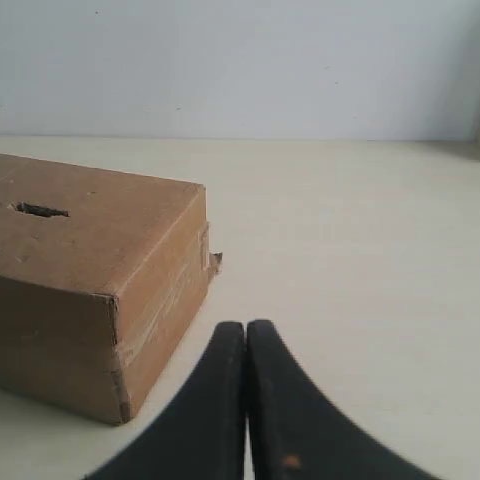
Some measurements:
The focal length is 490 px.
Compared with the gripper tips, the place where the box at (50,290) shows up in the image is higher.
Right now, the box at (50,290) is 6.9 in from the gripper tips.
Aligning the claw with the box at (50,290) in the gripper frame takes 3.9 in left and 2.1 in down.
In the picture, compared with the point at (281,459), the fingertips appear higher.
